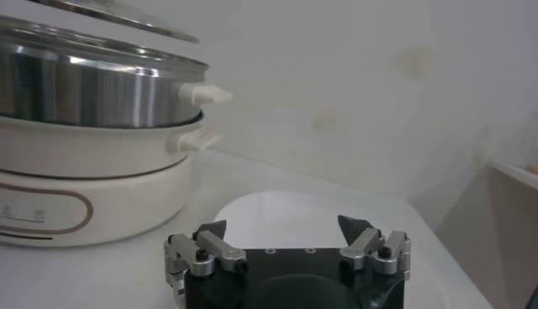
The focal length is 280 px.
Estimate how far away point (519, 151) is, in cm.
63.4
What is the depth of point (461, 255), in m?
0.721
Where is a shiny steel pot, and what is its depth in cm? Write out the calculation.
Pixel: (81, 80)
Edges: (91, 126), (105, 38)
Size in the image = sqrt((105 - 91)^2 + (126 - 38)^2) = 89 px
Actual size: about 8.3 cm
Distance = focal length * actual size / size in the image = 280 * 8.3 / 89 = 26.1 cm
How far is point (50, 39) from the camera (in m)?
0.232
